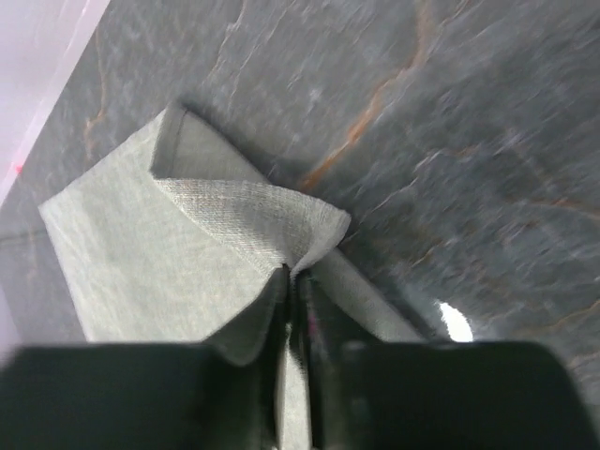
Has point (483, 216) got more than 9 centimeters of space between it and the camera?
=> Yes.
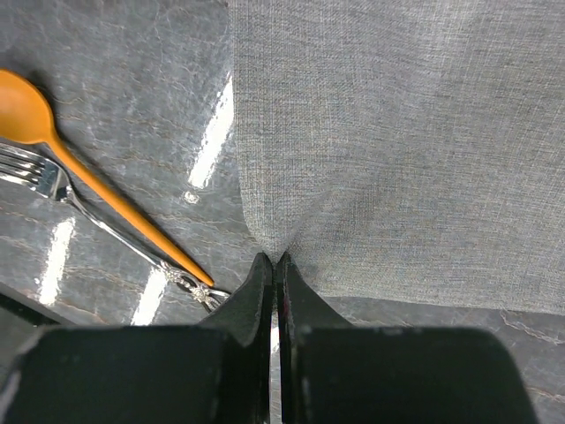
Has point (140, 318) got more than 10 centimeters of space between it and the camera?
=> Yes.
